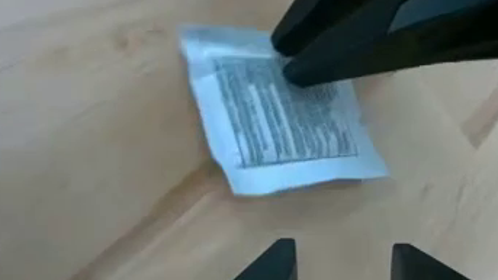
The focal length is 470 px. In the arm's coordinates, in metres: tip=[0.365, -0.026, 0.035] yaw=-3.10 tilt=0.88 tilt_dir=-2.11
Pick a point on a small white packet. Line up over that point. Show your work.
Small white packet: at (289, 140)
Spot straight below the gripper: (293, 275)
Offset right in the image ≈ -0.004 m
Offset up in the image ≈ 0.038 m
Image right, in the arm's axes = (cos(yaw), sin(yaw)) = (cos(-3.10), sin(-3.10)) = (-0.999, -0.042)
Image up, in the arm's axes = (-sin(yaw), cos(yaw)) = (0.042, -0.999)
Move = offset right · image right + offset up · image up = -0.004 · (-0.999, -0.042) + 0.038 · (0.042, -0.999) = (0.006, -0.038) m
Target = tip + move = (0.365, -0.026) + (0.006, -0.038) = (0.371, -0.064) m
Distance to move = √(0.006² + (-0.038)²) = 0.038 m
Lined up before moving (within 0.02 m)? 0.038 ≥ 0.02, so no
